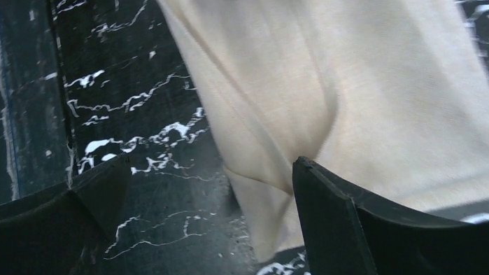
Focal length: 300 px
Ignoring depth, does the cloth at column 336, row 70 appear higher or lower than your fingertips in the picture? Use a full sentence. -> The cloth at column 336, row 70 is higher in the picture.
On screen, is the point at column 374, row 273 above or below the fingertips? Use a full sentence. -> In the camera image, the point at column 374, row 273 is below the fingertips.
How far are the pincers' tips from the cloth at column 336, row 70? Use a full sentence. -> The cloth is located 12.5 cm from the end effector's fingertips.
